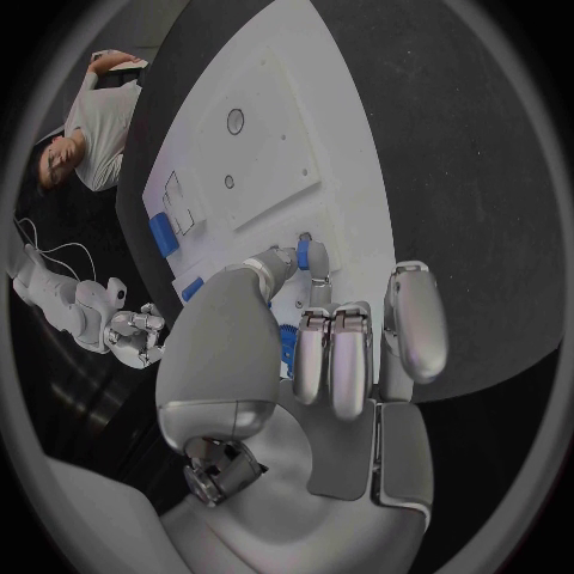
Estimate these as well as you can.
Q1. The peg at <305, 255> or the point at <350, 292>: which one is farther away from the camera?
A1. point at <350, 292>

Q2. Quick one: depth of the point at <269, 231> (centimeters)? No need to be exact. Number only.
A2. 16

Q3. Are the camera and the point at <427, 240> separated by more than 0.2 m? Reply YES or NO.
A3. NO

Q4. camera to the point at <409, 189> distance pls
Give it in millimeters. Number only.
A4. 105

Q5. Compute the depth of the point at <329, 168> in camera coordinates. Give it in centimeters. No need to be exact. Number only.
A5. 12

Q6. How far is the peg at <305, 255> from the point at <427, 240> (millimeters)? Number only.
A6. 116

